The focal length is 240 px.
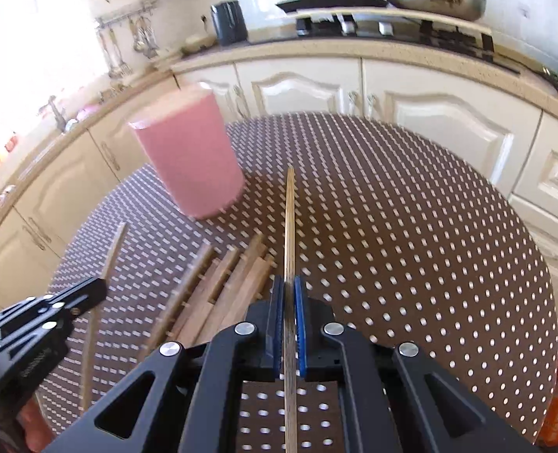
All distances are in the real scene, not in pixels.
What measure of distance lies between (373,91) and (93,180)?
0.99 m

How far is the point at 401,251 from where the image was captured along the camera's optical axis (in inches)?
6.52

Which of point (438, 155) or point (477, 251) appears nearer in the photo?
point (477, 251)

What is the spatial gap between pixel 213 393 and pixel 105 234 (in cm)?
29.6

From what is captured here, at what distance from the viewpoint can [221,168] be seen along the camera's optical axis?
0.21 metres

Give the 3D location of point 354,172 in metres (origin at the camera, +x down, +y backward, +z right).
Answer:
(-0.054, -0.232, 0.077)

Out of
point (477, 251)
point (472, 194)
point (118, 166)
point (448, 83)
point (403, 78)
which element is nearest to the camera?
point (477, 251)

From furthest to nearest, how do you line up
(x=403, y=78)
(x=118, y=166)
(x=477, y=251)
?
(x=118, y=166)
(x=403, y=78)
(x=477, y=251)

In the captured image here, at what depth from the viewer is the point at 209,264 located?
7.58 inches

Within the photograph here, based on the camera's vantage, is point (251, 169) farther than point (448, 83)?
No

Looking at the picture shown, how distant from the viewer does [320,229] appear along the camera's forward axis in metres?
0.20

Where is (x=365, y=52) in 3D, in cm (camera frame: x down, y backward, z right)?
(-35.9, -37.8, 17.5)

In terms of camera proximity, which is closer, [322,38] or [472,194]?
[472,194]

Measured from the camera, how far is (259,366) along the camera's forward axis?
67 mm

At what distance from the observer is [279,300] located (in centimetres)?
10.0

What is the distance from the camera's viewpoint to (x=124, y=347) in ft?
0.50

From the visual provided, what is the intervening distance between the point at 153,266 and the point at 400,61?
53.2cm

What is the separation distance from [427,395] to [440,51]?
0.54 metres

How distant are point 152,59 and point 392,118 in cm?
137.7

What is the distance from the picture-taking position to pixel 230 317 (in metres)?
0.15

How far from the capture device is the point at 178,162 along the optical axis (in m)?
0.19

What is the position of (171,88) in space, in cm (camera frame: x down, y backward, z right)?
(-59.0, -83.9, -47.0)

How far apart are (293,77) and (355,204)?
507 millimetres
